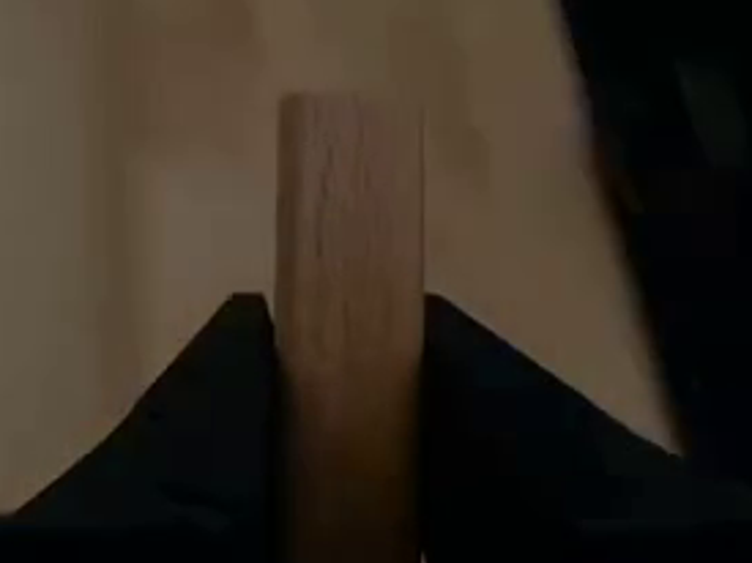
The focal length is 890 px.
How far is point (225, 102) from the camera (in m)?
0.304
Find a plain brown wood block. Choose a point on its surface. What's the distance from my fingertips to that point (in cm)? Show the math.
Where the fingertips would meet: at (343, 343), depth ≈ 11.0 cm
Plain brown wood block: at (348, 236), depth ≈ 8.7 cm
Forward = object depth - fingertip depth = 8.7 - 11.0 = -2.3 cm
Right of the fingertips ≈ -0.1 cm
Down from the fingertips ≈ -1.4 cm
Straight-line distance = √(forward² + right² + down²) = √((-2.3)² + (-0.1)² + (-1.4)²) = 2.7 cm
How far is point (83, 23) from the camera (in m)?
0.294
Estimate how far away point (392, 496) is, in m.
0.083
